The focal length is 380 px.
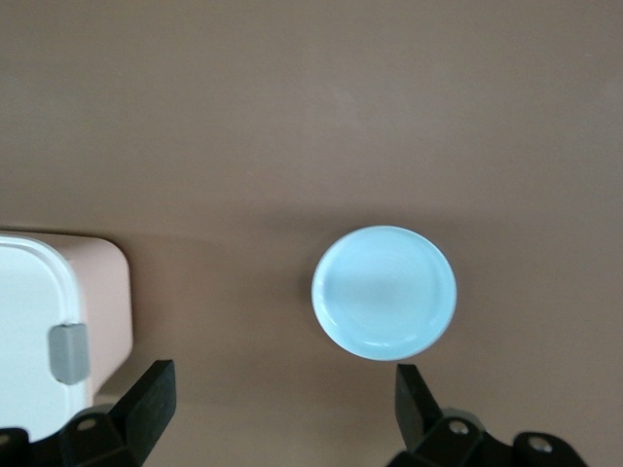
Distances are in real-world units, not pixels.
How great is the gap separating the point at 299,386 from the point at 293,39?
471 millimetres

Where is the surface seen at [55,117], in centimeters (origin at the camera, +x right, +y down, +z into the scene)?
(-35.1, -16.1, 50.8)

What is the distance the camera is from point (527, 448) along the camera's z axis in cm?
9.5

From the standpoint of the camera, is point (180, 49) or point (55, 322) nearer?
point (55, 322)

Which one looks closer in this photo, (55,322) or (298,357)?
(55,322)

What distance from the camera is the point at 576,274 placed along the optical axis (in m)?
0.48

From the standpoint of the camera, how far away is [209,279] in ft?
1.74

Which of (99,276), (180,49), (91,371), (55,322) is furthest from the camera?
(180,49)

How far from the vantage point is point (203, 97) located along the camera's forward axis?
485mm

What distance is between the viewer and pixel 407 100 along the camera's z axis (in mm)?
463

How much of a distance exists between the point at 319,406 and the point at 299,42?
1.634 feet

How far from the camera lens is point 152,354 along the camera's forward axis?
0.56 metres

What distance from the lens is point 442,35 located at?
17.54 inches

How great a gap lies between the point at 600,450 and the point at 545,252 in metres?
0.30

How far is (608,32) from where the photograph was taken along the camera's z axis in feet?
1.41

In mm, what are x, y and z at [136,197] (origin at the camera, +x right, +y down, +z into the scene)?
(-245, -53, 518)

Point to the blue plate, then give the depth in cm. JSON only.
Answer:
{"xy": [384, 292], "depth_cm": 50.8}

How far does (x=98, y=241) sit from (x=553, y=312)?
2.005 ft
